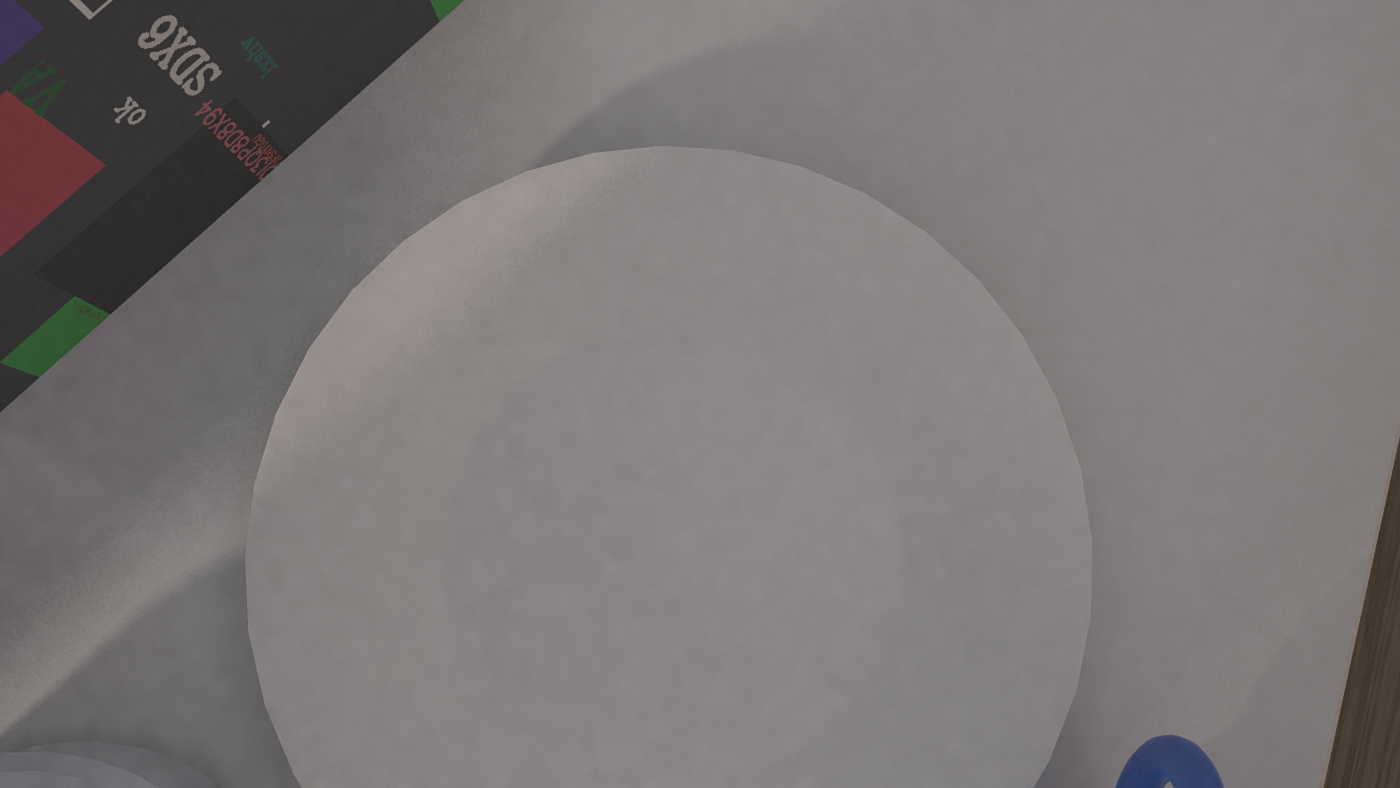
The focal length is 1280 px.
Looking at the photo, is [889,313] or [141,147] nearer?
[141,147]

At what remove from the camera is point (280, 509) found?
1.080 ft

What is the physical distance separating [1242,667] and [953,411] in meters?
0.103

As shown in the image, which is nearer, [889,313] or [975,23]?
[889,313]

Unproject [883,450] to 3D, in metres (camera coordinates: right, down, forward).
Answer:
(0.049, 0.015, 0.346)

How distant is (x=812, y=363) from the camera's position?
0.350m

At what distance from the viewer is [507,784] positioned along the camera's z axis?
328 mm

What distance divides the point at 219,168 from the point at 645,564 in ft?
0.510

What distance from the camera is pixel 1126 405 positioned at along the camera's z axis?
353mm

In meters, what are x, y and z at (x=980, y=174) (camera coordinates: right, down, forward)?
(0.080, -0.062, 0.364)

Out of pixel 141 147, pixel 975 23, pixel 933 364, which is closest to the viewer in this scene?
pixel 141 147

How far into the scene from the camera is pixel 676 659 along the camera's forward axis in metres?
0.337

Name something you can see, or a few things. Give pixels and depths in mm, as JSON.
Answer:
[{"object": "plate", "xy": [669, 500], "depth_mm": 345}]

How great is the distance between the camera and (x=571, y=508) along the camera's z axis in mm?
344

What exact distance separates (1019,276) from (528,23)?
0.159 metres

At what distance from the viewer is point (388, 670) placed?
1.085 ft

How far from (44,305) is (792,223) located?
0.641ft

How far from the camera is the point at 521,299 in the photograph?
0.348 metres
